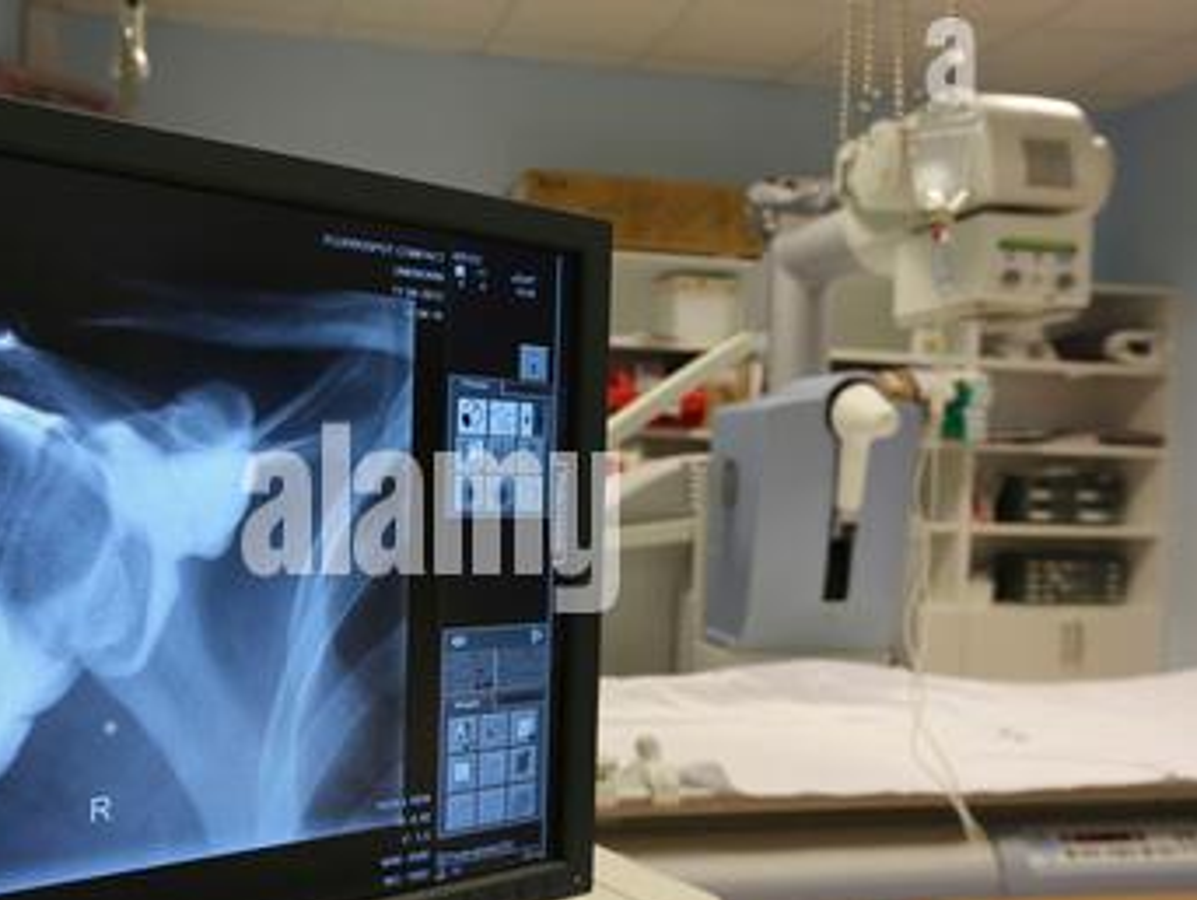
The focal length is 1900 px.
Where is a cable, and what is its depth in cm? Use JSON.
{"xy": [915, 660], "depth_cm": 346.1}
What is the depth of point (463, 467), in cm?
240.1
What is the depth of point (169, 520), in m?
2.279
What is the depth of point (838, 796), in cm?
305.6
